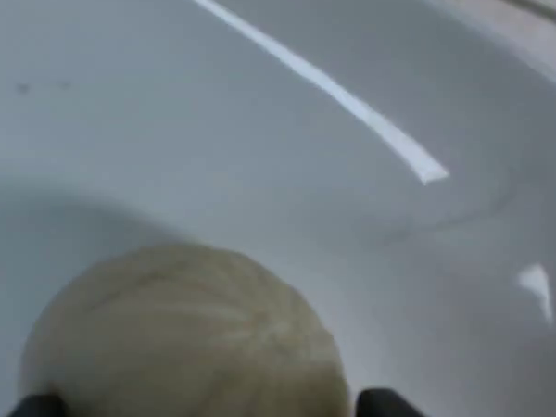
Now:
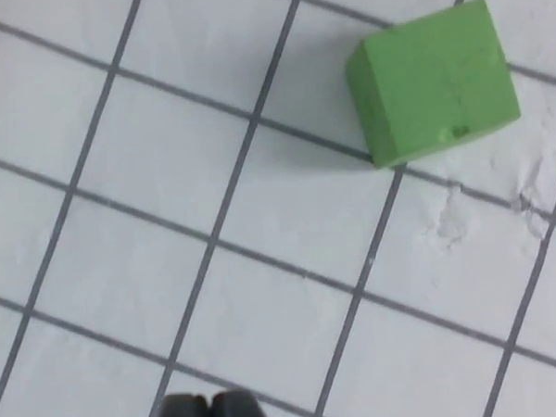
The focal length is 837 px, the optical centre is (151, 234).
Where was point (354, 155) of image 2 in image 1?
out of view
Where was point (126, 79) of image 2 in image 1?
out of view
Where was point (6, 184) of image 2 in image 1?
out of view
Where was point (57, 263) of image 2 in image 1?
out of view
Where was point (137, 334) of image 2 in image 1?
out of view
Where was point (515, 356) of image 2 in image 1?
out of view
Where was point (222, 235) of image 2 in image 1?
out of view
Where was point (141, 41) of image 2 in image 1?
out of view
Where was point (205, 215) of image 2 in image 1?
out of view
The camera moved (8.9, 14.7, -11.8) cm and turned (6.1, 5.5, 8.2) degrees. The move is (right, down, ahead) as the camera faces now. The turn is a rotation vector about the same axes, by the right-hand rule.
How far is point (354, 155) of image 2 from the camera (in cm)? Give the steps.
In image 1: out of view, so can't triangulate
Estimated depth: about 25.6 cm
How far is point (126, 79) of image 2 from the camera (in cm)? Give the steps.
In image 1: out of view, so can't triangulate
Estimated depth: about 26.3 cm
